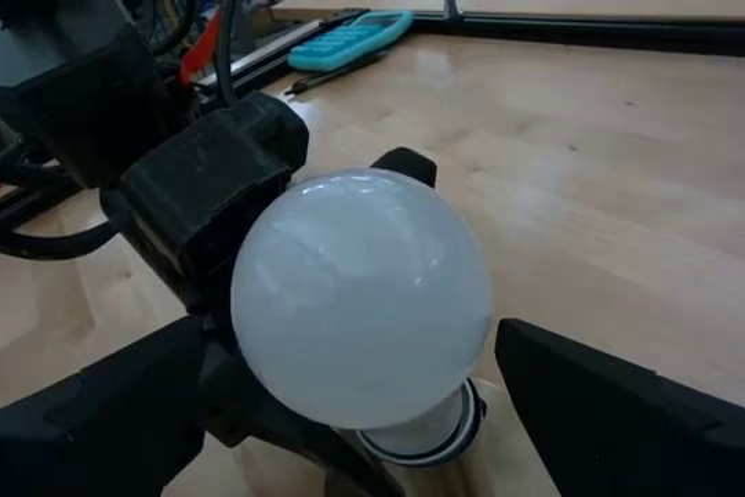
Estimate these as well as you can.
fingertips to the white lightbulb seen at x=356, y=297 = 0.9 inches
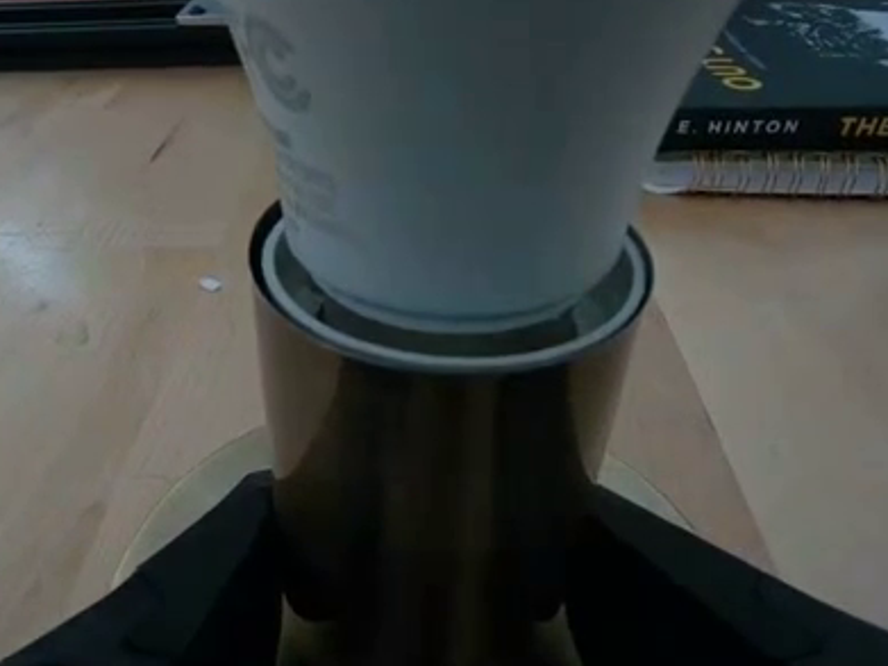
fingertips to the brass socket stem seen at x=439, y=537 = 1.3 inches
